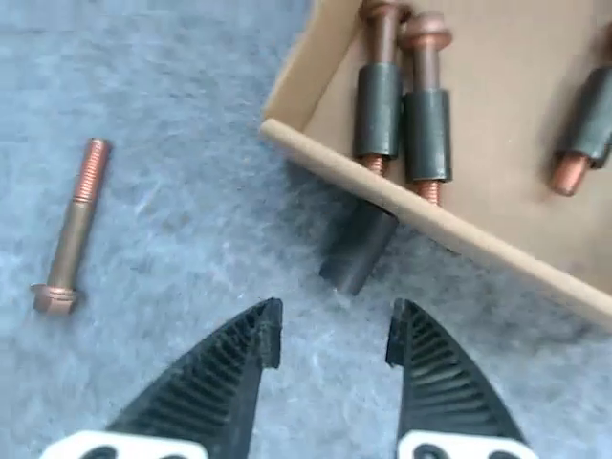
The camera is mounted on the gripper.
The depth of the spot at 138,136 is 0.19 m.
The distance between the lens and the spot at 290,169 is 0.18 m.
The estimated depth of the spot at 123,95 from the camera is 0.19 m.
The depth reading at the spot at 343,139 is 0.18 m.
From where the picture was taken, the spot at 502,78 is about 0.18 m away.
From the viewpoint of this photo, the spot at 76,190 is 0.18 m away.
